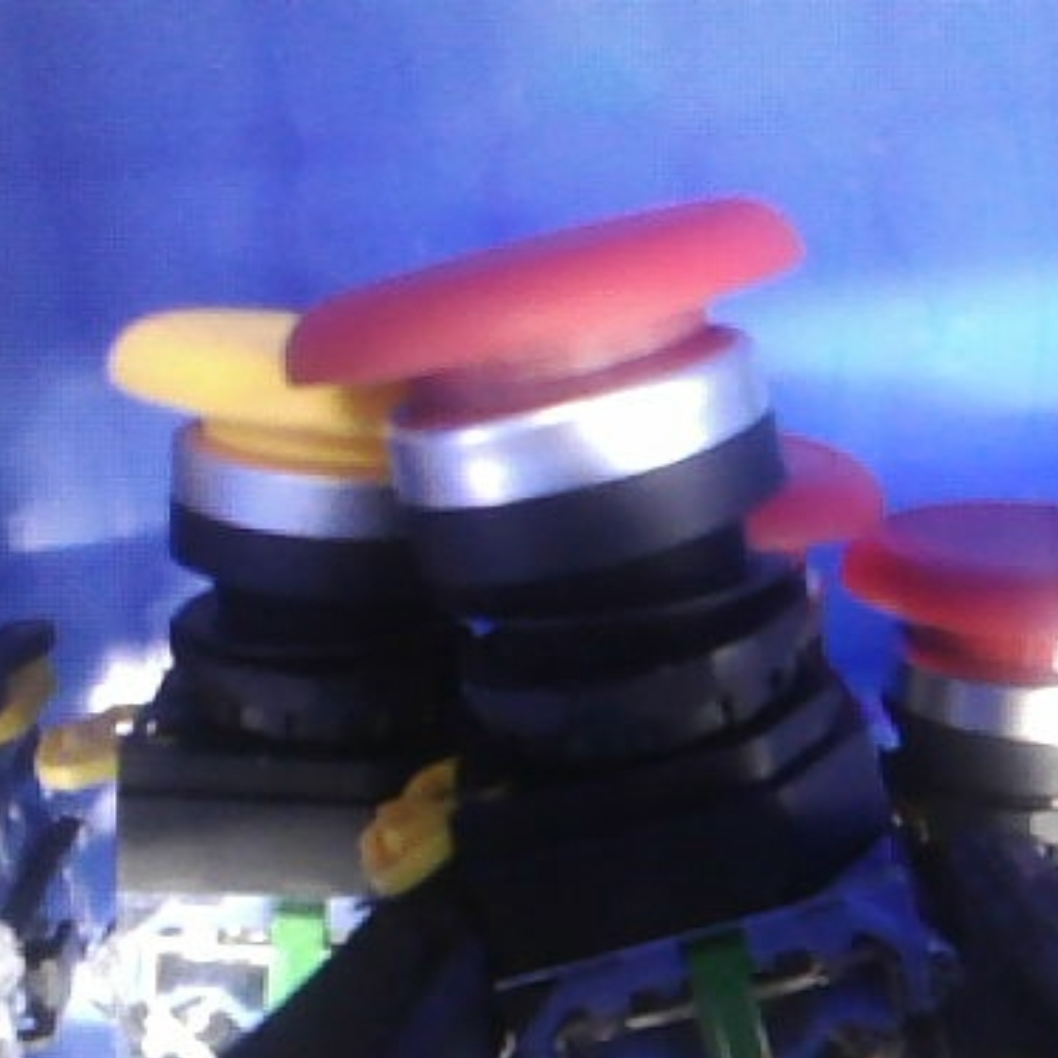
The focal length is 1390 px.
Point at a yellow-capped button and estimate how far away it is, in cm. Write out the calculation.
Location: (202, 360)
Endpoints: (239, 456), (270, 310)
Size in the image = sqrt((270 - 239)^2 + (456 - 310)^2) = 149 px
Real size ≈ 1.3 cm
Depth = focal length * real size / size in the image = 1390 * 1.3 / 149 = 12.1 cm
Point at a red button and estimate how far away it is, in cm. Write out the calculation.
Location: (581, 298)
Endpoints: (290, 372), (797, 246)
Size in the image = sqrt((797 - 290)^2 + (372 - 246)^2) = 522 px
Real size ≈ 3.8 cm
Depth = focal length * real size / size in the image = 1390 * 3.8 / 522 = 10.1 cm
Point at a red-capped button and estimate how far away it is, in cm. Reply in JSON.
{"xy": [1014, 592], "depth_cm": 12.9}
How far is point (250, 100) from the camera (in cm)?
13.3
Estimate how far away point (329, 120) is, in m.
0.135
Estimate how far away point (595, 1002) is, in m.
0.102
